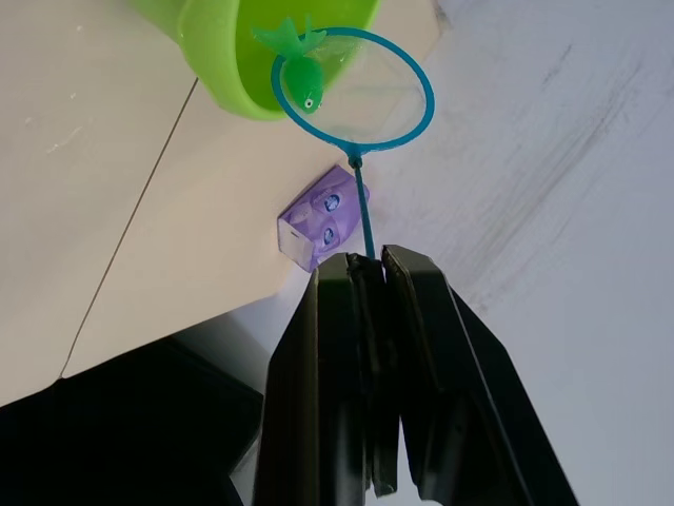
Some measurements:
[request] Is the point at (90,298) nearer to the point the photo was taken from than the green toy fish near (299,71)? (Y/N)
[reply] N
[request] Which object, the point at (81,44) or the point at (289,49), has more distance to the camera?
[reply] the point at (81,44)
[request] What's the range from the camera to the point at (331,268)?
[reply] roughly 0.082 m
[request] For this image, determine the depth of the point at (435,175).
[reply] roughly 0.663 m
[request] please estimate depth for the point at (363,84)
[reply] roughly 0.181 m
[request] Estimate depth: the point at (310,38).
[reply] roughly 0.181 m
